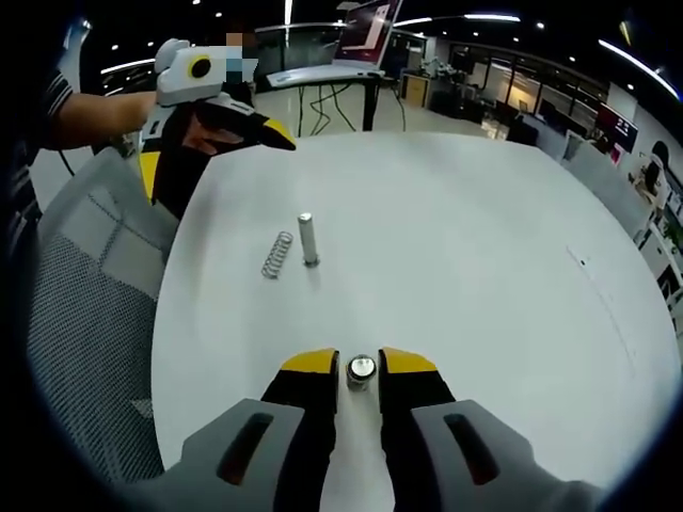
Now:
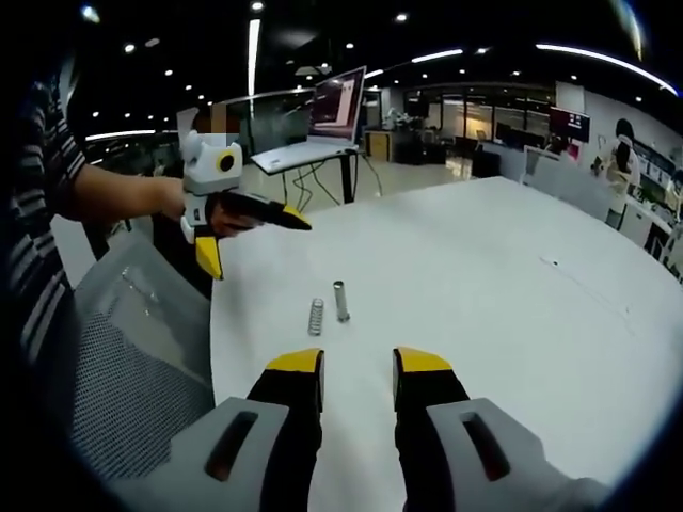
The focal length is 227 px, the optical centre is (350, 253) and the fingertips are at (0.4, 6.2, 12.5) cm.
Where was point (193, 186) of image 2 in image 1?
[161, 96]
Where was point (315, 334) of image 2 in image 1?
[271, 276]
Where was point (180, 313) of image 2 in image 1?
[147, 234]
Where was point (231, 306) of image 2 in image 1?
[195, 229]
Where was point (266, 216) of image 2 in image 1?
[245, 130]
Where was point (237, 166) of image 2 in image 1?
[216, 73]
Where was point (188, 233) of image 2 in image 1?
[139, 148]
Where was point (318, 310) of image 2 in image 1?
[283, 247]
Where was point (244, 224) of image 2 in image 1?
[225, 140]
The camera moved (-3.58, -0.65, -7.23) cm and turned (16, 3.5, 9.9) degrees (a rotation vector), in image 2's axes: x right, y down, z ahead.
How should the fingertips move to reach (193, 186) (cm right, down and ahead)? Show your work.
Match in image 1: (161, 96)
Lens distortion: too large to triangulate
Estimated depth ≈ 21.2 cm
Right of the camera ≈ -18.5 cm
Down from the camera ≈ -7.9 cm
From the fingertips = (right, down, depth) - fingertips = (-18.5, -7.9, 21.2) - (0.4, 6.2, 12.5) = (-18.9, -14.1, 8.7) cm
Between the fingers? no
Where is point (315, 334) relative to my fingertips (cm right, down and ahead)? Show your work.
Match in image 1: (271, 276)
Lens distortion: small
Corrected for the turn = (271, 276) rotated by (-16, -3.5, -9.9) degrees = (259, 361)
Shift in x = 259 - 315 = -56 px
Pixels from centre = 259 - 350 = -91 px
Depth = (focal length · move right - pixels from centre · move ahead) / shift = (227 · (-3.58) - (-91) · (-7.23)) / (-56) = (-812.66 - 657.93) / (-56) = -1470.59 / (-56) = 26.3 cm
Right of the camera ≈ -4.2 cm
Down from the camera ≈ 9.9 cm
From the fingertips = (right, down, depth) - fingertips = (-4.2, 9.9, 26.3) - (0.4, 6.2, 12.5) = (-4.6, 3.7, 13.8) cm
Between the fingers? no
